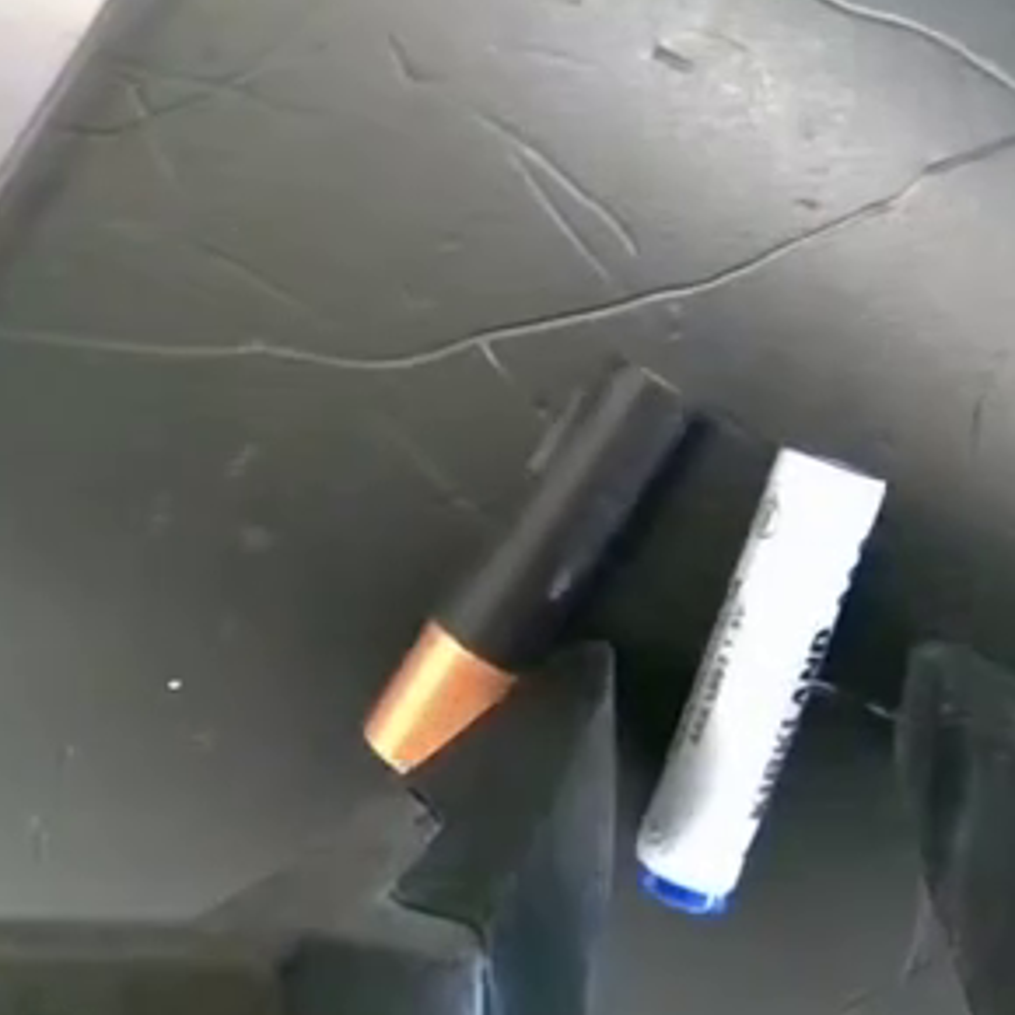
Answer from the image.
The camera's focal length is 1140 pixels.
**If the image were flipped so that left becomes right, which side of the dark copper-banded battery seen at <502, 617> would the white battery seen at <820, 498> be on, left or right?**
left

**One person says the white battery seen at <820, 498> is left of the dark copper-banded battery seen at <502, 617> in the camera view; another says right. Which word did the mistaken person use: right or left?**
left

